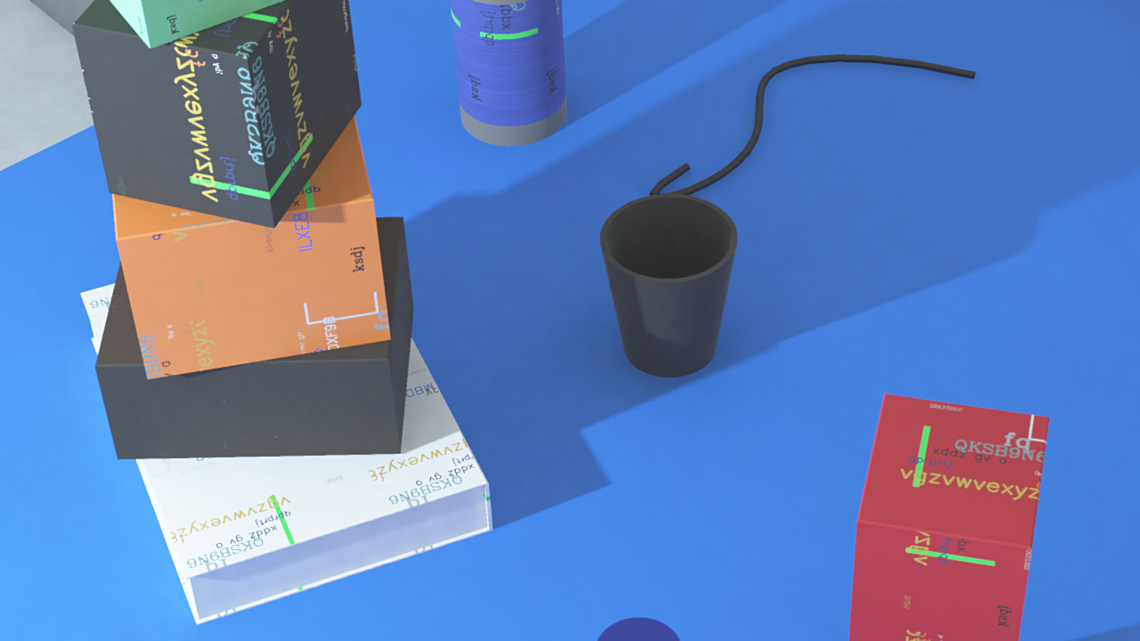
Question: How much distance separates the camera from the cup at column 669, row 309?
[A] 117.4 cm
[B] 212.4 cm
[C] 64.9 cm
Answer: A

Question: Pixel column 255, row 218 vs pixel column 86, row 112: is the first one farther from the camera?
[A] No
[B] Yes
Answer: A

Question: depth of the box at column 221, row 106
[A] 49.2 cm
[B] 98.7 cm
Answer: B

